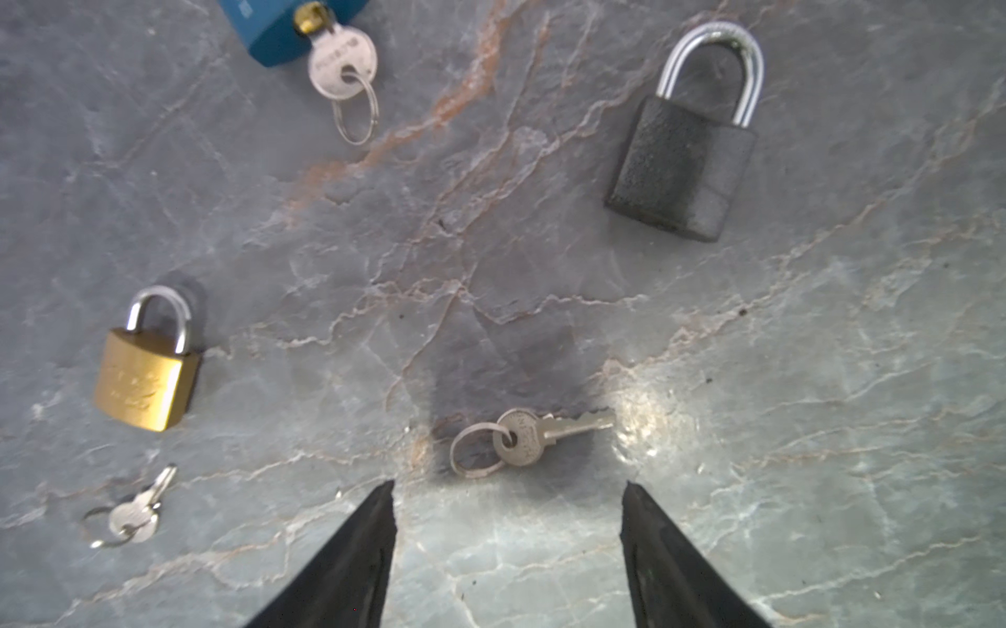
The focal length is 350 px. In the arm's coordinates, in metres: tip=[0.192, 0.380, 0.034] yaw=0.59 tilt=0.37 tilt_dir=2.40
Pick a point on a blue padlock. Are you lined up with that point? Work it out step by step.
Blue padlock: pixel (274, 42)
Going straight down, the gripper lands at: (510, 456)
Gap right in the picture ≈ -0.064 m
Gap up in the picture ≈ 0.116 m
Picture right, in the arm's axes = (cos(yaw), sin(yaw)) = (cos(0.59), sin(0.59)) = (0.831, 0.556)
Picture up, in the arm's axes = (-sin(yaw), cos(yaw)) = (-0.556, 0.831)
Move = gap right · picture right + gap up · picture up = -0.064 · (0.831, 0.556) + 0.116 · (-0.556, 0.831) = (-0.118, 0.061) m
Goal = tip + move = (0.192, 0.380) + (-0.118, 0.061) = (0.074, 0.441) m
Distance to move = √((-0.118)² + 0.061²) = 0.133 m
Lined up (within 0.02 m)? 0.133 ≥ 0.02, so no
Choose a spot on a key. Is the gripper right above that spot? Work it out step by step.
Key: pixel (536, 433)
Going straight down, the gripper lands at: (510, 456)
Gap right in the picture ≈ 0.009 m
Gap up in the picture ≈ 0.008 m
Picture right, in the arm's axes = (cos(yaw), sin(yaw)) = (cos(0.59), sin(0.59)) = (0.831, 0.556)
Picture up, in the arm's axes = (-sin(yaw), cos(yaw)) = (-0.556, 0.831)
Move = gap right · picture right + gap up · picture up = 0.009 · (0.831, 0.556) + 0.008 · (-0.556, 0.831) = (0.003, 0.012) m
Goal = tip + move = (0.192, 0.380) + (0.003, 0.012) = (0.195, 0.392) m
Distance to move = √(0.003² + 0.012²) = 0.012 m
Lined up (within 0.02 m)? 0.012 < 0.02, so yes
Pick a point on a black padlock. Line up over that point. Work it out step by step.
Black padlock: pixel (686, 155)
Going straight down, the gripper lands at: (510, 456)
Gap right in the picture ≈ 0.047 m
Gap up in the picture ≈ 0.086 m
Picture right, in the arm's axes = (cos(yaw), sin(yaw)) = (cos(0.59), sin(0.59)) = (0.831, 0.556)
Picture up, in the arm's axes = (-sin(yaw), cos(yaw)) = (-0.556, 0.831)
Move = gap right · picture right + gap up · picture up = 0.047 · (0.831, 0.556) + 0.086 · (-0.556, 0.831) = (-0.009, 0.098) m
Goal = tip + move = (0.192, 0.380) + (-0.009, 0.098) = (0.183, 0.478) m
Distance to move = √((-0.009)² + 0.098²) = 0.098 m
Already lined up (within 0.02 m)? 0.098 ≥ 0.02, so no
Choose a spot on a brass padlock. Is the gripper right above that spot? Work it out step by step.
Brass padlock: pixel (148, 362)
Going straight down, the gripper lands at: (510, 456)
Gap right in the picture ≈ -0.113 m
Gap up in the picture ≈ 0.030 m
Picture right, in the arm's axes = (cos(yaw), sin(yaw)) = (cos(0.59), sin(0.59)) = (0.831, 0.556)
Picture up, in the arm's axes = (-sin(yaw), cos(yaw)) = (-0.556, 0.831)
Move = gap right · picture right + gap up · picture up = -0.113 · (0.831, 0.556) + 0.030 · (-0.556, 0.831) = (-0.111, -0.038) m
Goal = tip + move = (0.192, 0.380) + (-0.111, -0.038) = (0.081, 0.342) m
Distance to move = √((-0.111)² + (-0.038)²) = 0.117 m
Lined up (within 0.02 m)? 0.117 ≥ 0.02, so no
